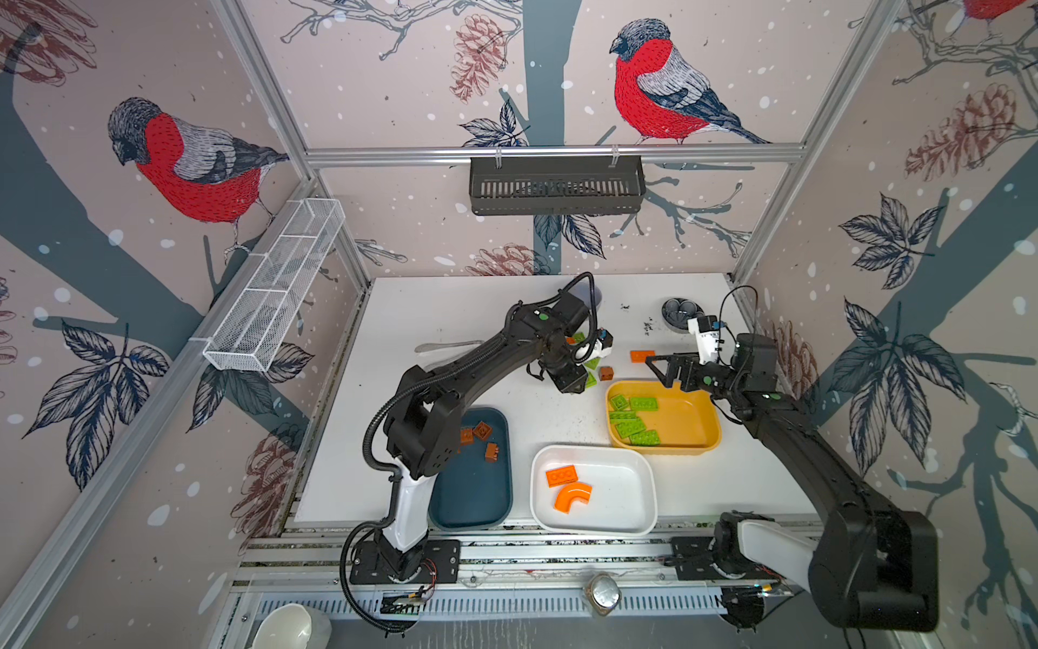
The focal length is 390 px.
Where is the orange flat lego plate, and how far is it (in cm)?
(566, 474), 84.9 cm
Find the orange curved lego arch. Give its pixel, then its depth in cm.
(580, 491), 82.7 cm
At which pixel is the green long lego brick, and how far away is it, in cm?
(651, 436), 89.8 cm
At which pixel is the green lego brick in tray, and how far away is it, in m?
(627, 427), 0.908 m
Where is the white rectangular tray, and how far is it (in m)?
(580, 489), 0.827 m
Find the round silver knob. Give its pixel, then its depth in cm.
(603, 594), 61.6 cm
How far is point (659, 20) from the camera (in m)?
0.796
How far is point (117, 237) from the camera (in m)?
0.552
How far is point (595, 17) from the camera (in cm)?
79.0
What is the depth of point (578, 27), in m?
0.804
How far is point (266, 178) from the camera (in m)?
0.861
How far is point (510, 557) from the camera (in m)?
0.761
